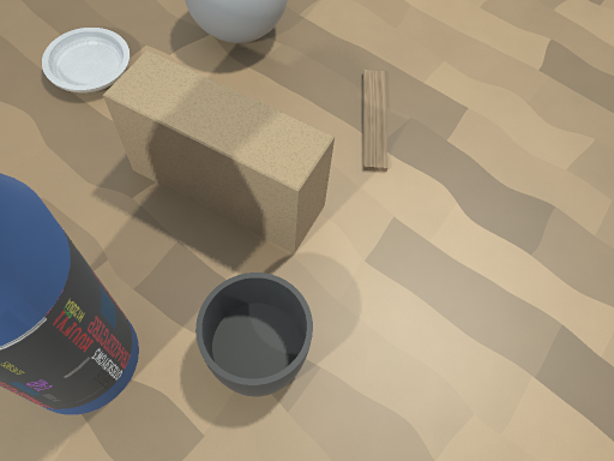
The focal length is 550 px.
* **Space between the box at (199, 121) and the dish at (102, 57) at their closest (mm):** 46
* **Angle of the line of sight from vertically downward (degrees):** 28
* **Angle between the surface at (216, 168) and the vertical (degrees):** 0
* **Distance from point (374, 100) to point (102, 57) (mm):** 178
